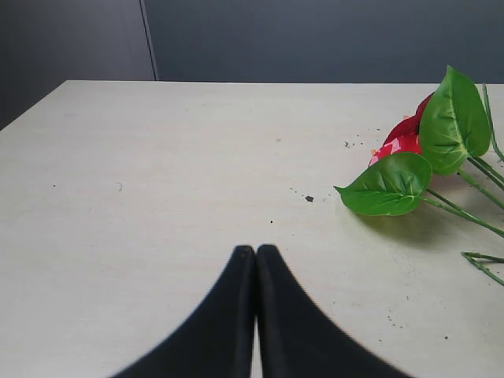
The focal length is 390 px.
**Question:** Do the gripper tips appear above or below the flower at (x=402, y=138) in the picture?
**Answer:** below

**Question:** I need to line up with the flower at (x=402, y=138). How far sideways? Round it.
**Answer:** 15 cm right

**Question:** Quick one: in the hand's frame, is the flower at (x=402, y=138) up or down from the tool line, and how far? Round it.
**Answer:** 3 cm down

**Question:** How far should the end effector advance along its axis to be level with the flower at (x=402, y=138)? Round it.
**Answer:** about 27 cm

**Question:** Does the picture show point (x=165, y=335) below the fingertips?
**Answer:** yes

